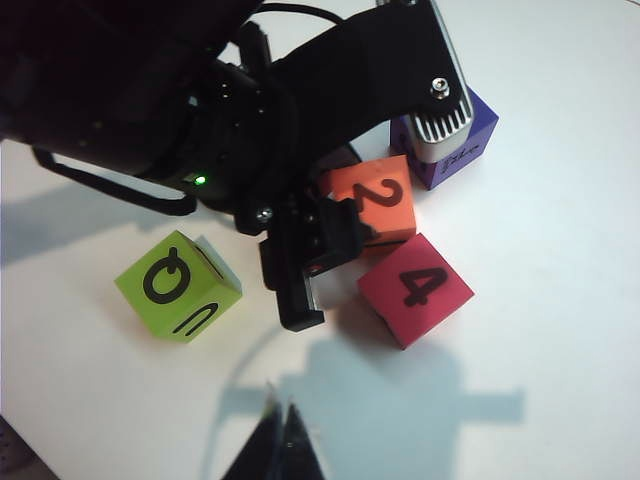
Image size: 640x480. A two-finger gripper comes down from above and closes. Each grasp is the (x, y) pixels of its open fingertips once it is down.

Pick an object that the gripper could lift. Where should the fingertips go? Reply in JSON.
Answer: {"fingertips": [[143, 326], [226, 255]]}

